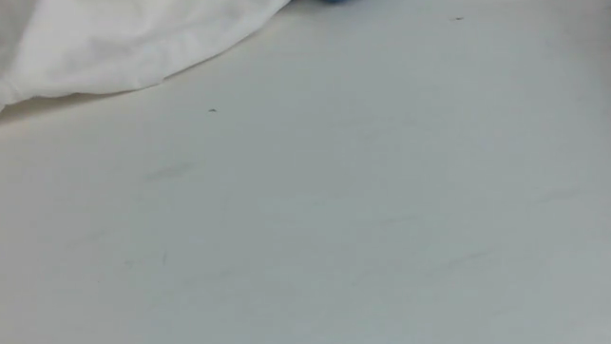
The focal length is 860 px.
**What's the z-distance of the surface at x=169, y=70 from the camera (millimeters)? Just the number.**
525

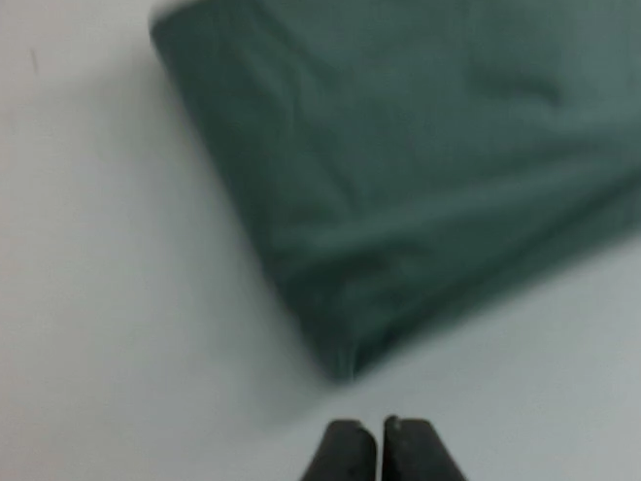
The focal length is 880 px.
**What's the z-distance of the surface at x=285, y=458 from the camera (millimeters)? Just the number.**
414

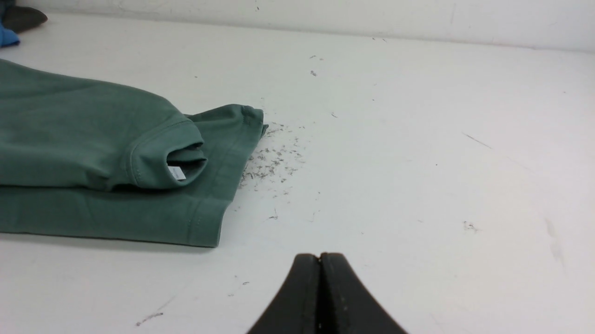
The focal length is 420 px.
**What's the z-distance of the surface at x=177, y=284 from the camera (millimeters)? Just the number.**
304

